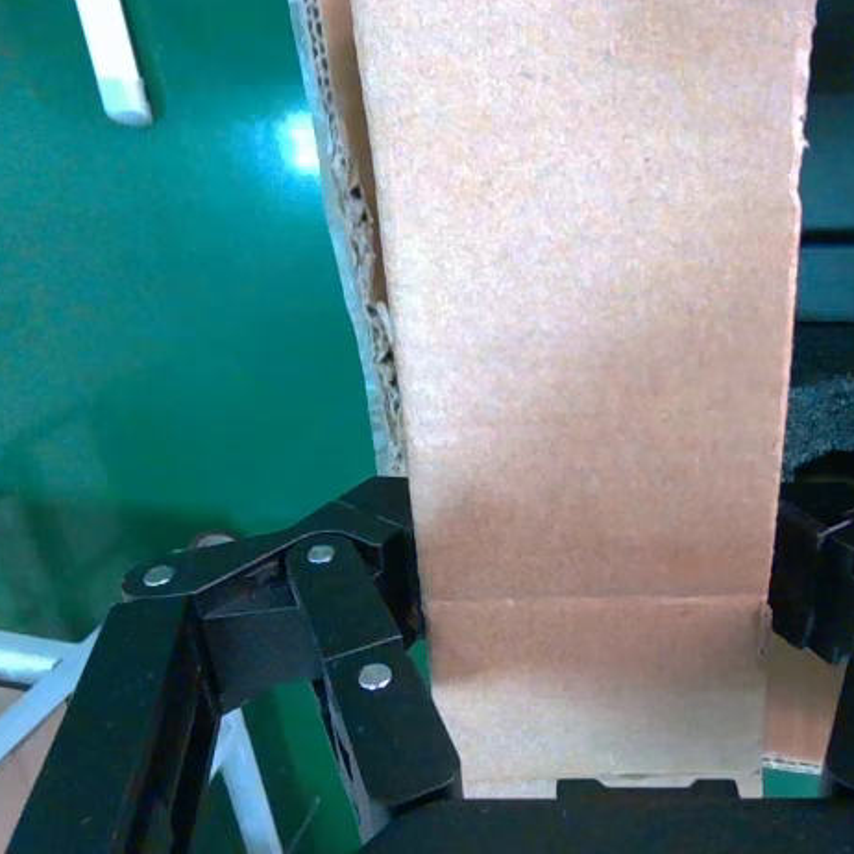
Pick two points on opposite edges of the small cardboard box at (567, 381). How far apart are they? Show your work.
Actual size: about 5.5 cm
Endpoints: (402, 381), (786, 381)
Size in pixels = 786 - 402 = 384 px
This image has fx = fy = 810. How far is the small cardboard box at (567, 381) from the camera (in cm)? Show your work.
Distance = focal length * actual size / size in pixels = 810 * 5.5 / 384 = 11.6 cm
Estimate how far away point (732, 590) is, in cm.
12.7
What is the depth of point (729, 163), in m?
0.11
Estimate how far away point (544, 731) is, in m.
0.14
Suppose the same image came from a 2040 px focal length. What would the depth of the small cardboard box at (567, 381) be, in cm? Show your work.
Distance = focal length * actual size / size in pixels = 2040 * 5.5 / 384 = 29.2 cm
